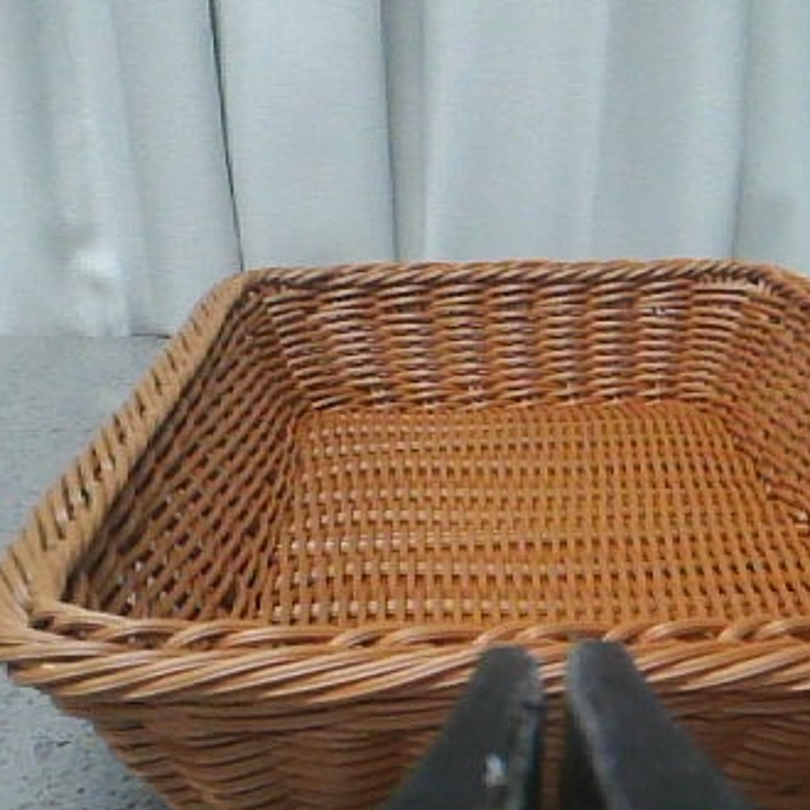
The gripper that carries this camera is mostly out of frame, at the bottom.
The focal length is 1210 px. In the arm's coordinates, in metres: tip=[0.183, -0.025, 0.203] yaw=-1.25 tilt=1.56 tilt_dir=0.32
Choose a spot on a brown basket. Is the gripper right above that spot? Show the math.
Brown basket: at (381, 470)
Where the gripper would land: below the picture
Offset right in the picture ≈ -0.050 m
Offset up in the picture ≈ 0.315 m
Picture right, in the arm's axes = (cos(yaw), sin(yaw)) = (cos(-1.25), sin(-1.25)) = (0.315, -0.949)
Picture up, in the arm's axes = (-sin(yaw), cos(yaw)) = (0.949, 0.315)
Move = offset right * picture right + offset up * picture up = -0.050 * (0.315, -0.949) + 0.315 * (0.949, 0.315) = (0.283, 0.147) m
Goal = tip + move = (0.183, -0.025) + (0.283, 0.147) = (0.466, 0.122) m
Length of the move = sqrt(0.283^2 + 0.147^2) = 0.319 m
Lined up (within 0.02 m)? 0.319 >= 0.02, so no
